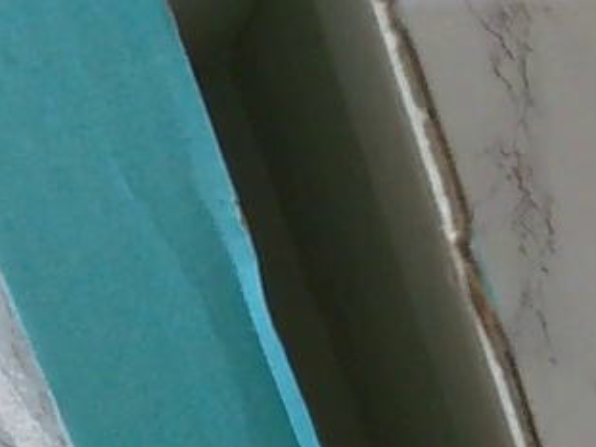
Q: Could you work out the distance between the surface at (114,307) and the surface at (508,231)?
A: 6.2 inches
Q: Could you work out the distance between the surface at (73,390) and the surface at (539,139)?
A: 6.5 inches
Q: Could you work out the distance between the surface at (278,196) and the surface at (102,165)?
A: 4.9 inches
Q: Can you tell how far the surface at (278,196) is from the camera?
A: 7.8 inches
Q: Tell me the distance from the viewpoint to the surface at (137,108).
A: 2.9 inches
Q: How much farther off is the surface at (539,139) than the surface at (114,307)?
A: 5.4 inches
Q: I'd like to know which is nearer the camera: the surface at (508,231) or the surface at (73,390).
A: The surface at (73,390)
